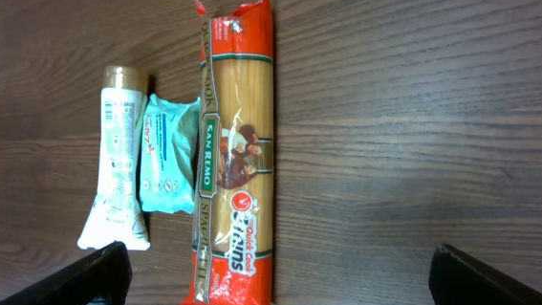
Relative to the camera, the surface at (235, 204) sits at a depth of 28.4cm.
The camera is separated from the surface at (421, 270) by 25.3cm.
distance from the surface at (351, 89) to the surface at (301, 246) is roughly 15.4cm
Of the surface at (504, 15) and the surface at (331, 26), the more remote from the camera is the surface at (331, 26).
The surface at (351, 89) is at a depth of 27.9cm.
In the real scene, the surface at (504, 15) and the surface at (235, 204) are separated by 26.7cm, point to point.
